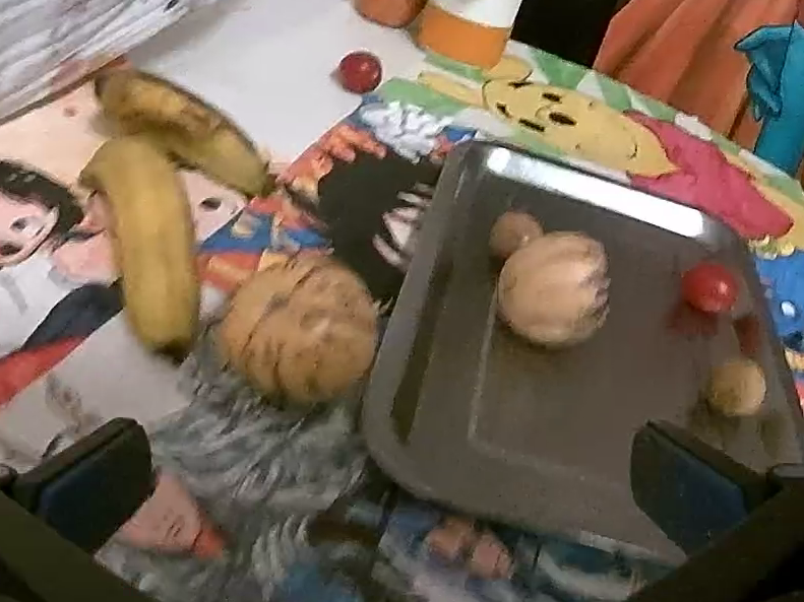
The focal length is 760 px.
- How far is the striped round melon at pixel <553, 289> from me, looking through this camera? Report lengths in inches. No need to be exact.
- 13 in
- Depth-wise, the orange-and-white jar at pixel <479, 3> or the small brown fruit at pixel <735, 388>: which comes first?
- the small brown fruit
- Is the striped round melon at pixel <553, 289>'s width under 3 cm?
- no
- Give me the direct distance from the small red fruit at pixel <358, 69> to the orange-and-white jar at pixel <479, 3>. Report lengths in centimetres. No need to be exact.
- 16 cm
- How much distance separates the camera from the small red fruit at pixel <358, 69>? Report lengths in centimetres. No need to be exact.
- 53 cm
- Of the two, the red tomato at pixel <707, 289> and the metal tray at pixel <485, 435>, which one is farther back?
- the red tomato
